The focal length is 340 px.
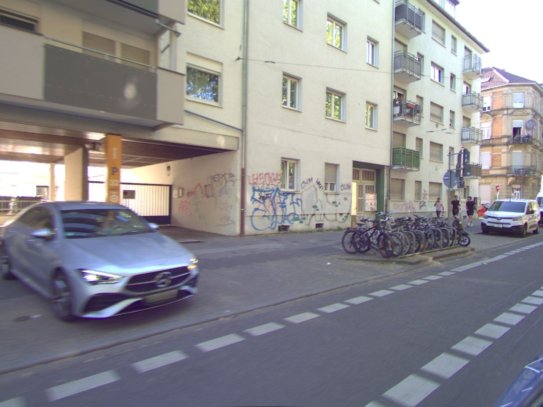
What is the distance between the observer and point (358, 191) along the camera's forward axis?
18.6 meters

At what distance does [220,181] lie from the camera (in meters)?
13.5

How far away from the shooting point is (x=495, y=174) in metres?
41.4

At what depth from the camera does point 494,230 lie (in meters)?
18.2

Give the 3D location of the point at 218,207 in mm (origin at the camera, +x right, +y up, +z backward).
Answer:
(-2186, -169, -13702)

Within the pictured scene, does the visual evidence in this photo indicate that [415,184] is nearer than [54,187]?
No

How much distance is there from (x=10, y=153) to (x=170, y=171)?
6982 millimetres

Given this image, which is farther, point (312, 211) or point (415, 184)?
point (415, 184)

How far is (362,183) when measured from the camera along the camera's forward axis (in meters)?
18.9

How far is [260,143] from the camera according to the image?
13.1 m

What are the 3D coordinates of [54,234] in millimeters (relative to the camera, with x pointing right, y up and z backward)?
(-3121, -434, -4788)

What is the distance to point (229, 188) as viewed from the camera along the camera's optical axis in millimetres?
13047

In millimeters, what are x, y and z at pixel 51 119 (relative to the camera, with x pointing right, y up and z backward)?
(-5785, 2118, -8707)

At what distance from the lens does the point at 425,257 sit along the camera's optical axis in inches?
368

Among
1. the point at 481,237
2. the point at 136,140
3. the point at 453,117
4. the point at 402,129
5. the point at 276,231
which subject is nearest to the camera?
the point at 136,140

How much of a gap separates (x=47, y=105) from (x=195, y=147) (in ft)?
16.4

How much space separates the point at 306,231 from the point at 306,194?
158cm

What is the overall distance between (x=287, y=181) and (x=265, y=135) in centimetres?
318

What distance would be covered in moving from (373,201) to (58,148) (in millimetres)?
15572

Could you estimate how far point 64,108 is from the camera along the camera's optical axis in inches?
335

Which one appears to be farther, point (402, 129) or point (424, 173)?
point (424, 173)

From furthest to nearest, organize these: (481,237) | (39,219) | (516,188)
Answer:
(516,188), (481,237), (39,219)

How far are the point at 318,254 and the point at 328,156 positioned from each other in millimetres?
7465
